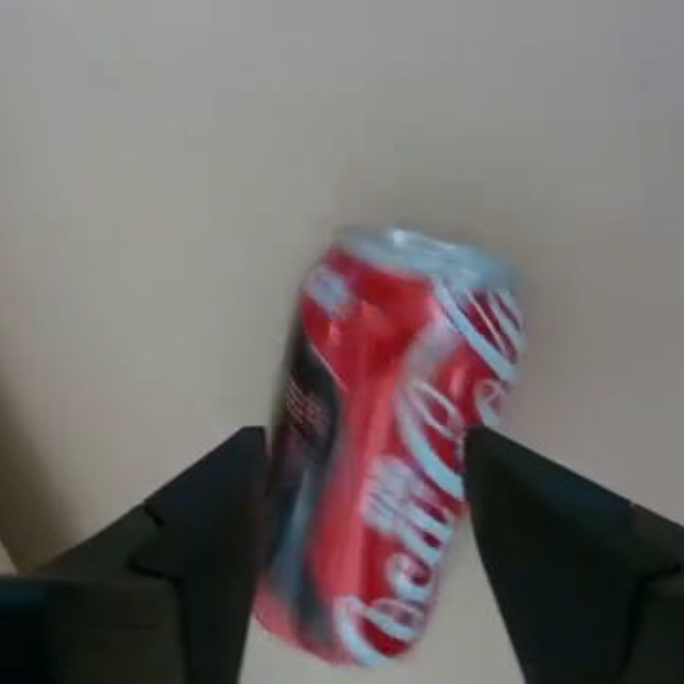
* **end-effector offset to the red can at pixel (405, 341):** Right 0.5 inches, up 0.3 inches, forward 1.5 inches
